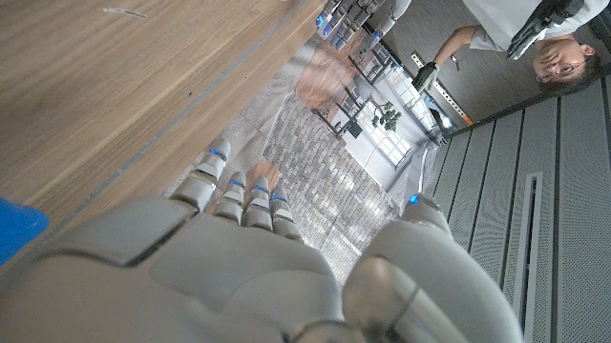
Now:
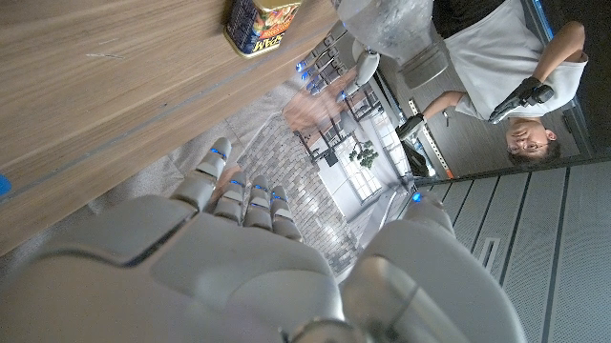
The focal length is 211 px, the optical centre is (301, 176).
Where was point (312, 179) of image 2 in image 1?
[341, 155]
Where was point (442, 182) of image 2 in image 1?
[461, 131]
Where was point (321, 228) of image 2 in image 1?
[361, 203]
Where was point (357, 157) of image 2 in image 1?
[380, 122]
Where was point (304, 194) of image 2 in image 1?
[336, 173]
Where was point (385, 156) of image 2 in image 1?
[407, 114]
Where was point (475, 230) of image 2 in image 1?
[512, 168]
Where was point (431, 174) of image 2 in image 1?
[448, 127]
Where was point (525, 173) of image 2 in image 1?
[553, 98]
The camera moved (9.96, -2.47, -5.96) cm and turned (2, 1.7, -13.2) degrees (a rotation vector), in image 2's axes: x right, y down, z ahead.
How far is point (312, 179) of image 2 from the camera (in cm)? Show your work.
Match in image 1: (341, 155)
Lens distortion: small
Corrected for the turn = (341, 155) rotated by (-2, -1.7, 13.2) degrees = (337, 171)
Disparity in x = 337 - 312 = 25 px
Pixels from centre = 337 - 301 = 36 px
Depth = (focal length × move right - pixels from centre × move ahead) / disparity = (211 × 9.96 - 36 × (-5.96)) / 25 = (2101.56 - (-214.56)) / 25 = 2316.12 / 25 = 92.6 cm
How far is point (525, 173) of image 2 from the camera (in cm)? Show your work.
Match in image 1: (553, 98)
Lens distortion: small
Corrected for the turn = (553, 98) rotated by (-2, -1.7, 13.2) degrees = (546, 165)
Disparity in x = 546 - 525 = 21 px
Pixels from centre = 546 - 301 = 245 px
Depth = (focal length × move right - pixels from centre × move ahead) / disparity = (211 × 9.96 - 245 × (-5.96)) / 21 = (2101.56 - (-1460.2)) / 21 = 3561.76 / 21 = 169.6 cm
